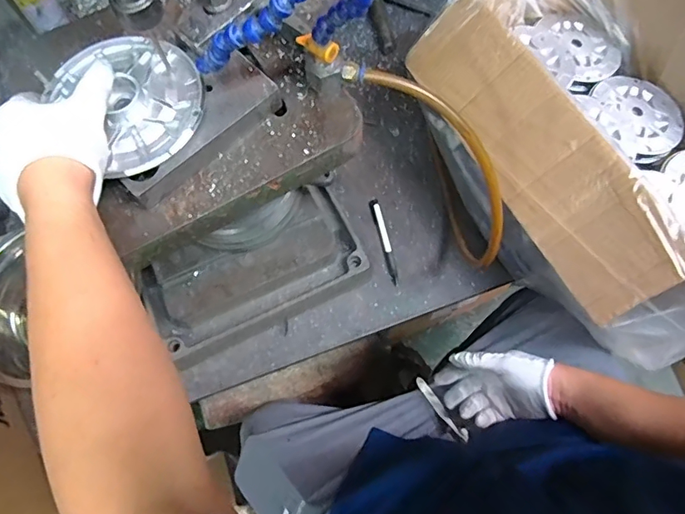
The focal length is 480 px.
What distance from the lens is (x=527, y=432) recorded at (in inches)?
22.24

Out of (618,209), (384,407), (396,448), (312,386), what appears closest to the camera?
(618,209)

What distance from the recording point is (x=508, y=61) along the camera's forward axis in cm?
58.8

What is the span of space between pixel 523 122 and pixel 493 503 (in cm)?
43.4

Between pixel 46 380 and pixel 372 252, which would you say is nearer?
pixel 46 380

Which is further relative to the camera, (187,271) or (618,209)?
(187,271)

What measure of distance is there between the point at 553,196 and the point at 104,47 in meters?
0.49

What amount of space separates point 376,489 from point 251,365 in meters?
0.23

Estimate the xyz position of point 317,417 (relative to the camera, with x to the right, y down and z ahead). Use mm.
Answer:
(-34, 223, 674)

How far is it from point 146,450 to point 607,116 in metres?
0.69

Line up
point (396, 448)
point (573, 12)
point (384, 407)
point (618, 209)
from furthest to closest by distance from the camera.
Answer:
point (573, 12) → point (384, 407) → point (396, 448) → point (618, 209)

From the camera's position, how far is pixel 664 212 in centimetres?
49.3

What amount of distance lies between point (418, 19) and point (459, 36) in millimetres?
303

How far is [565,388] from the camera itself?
539 mm

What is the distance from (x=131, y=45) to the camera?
43.0 cm

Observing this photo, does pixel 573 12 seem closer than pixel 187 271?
No

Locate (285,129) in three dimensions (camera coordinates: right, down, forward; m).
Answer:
(-0.051, -0.113, 0.429)

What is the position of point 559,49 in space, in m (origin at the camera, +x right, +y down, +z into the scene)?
(0.315, -0.300, 0.700)

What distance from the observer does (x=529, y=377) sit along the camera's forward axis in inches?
21.90

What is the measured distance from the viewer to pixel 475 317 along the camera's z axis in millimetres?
1345

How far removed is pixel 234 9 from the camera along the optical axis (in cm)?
42.6

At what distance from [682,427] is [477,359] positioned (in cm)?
20.9

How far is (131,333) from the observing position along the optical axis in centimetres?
30.7
